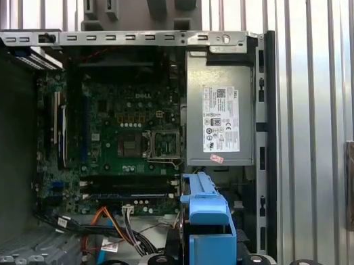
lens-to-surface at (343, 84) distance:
476 millimeters
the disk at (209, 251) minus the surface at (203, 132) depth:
-199 millimeters
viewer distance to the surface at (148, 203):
446 millimeters
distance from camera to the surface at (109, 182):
449 millimeters
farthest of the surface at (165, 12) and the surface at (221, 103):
The surface at (165, 12)
